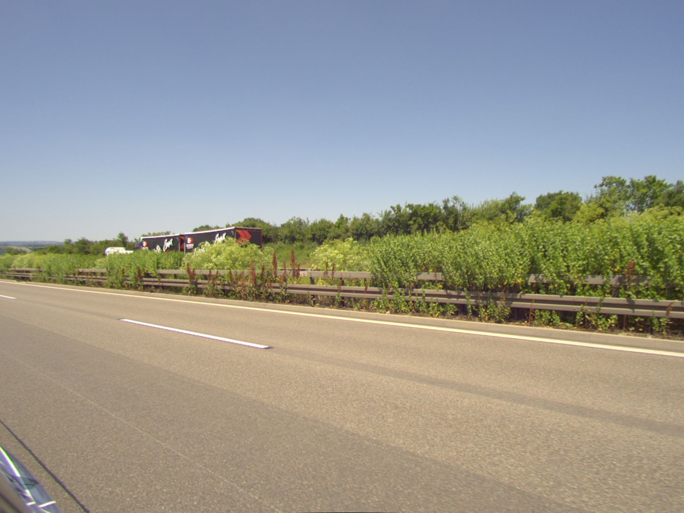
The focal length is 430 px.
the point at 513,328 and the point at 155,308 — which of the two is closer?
the point at 513,328

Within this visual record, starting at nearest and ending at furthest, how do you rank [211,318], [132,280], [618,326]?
[618,326], [211,318], [132,280]

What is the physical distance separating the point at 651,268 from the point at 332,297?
8121mm

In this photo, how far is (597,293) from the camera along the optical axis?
832cm

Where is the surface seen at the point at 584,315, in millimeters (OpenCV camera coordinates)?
(5396, 1270, 9387)

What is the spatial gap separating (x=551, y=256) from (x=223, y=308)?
33.8 ft

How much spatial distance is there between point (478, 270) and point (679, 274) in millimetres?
3646

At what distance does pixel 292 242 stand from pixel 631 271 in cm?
4865

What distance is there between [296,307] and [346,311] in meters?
1.81

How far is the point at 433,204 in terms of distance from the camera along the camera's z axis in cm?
3919

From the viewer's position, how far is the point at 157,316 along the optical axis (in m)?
12.5

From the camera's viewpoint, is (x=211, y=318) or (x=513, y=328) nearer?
(x=513, y=328)

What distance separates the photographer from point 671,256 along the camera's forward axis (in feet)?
25.1

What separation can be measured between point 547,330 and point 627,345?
1365 mm

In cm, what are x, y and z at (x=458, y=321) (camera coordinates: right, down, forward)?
(270, 146, 981)

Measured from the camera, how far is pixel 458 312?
11250mm

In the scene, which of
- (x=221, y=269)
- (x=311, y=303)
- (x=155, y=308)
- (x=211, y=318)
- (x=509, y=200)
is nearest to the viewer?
(x=211, y=318)

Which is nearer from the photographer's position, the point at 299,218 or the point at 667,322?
the point at 667,322

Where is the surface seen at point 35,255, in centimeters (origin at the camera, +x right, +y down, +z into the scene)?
(-2982, -12, 4217)

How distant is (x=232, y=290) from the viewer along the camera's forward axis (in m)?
16.3

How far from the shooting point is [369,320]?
11049mm

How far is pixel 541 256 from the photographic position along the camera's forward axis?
8.91 metres

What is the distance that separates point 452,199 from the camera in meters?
38.8
